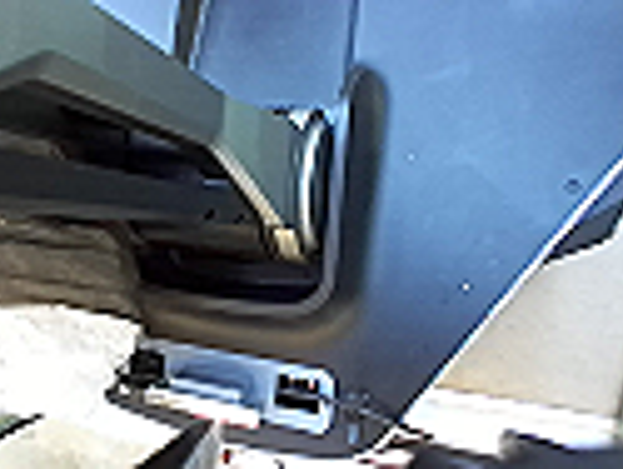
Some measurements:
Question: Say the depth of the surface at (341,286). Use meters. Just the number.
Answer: 0.377

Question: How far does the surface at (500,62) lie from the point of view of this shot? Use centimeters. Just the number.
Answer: 37.8

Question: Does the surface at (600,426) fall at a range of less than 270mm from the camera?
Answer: No

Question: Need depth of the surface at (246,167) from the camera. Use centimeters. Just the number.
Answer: 26.5

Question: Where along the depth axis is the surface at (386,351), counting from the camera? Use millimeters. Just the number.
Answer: 372

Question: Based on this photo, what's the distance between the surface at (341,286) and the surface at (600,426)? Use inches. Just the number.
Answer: 18.6

